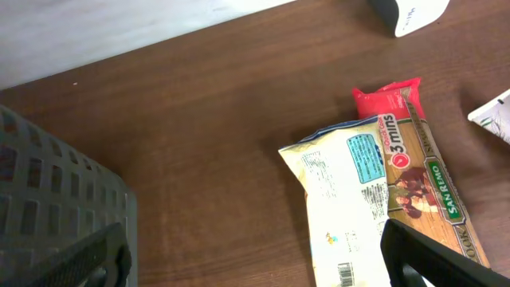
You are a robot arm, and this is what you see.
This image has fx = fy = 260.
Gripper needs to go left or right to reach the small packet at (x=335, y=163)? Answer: right
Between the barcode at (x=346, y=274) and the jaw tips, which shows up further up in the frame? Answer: the jaw tips
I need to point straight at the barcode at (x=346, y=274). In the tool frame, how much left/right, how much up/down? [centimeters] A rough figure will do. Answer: 11 centimeters to the right, 20 centimeters down
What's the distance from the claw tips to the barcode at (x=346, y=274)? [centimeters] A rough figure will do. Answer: about 26 centimeters
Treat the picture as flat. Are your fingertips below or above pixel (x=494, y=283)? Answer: above
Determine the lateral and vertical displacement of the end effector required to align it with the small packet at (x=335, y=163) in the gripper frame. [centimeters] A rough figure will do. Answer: 10 centimeters to the right, 9 centimeters down
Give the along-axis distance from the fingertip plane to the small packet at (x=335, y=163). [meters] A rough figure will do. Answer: about 0.21 meters
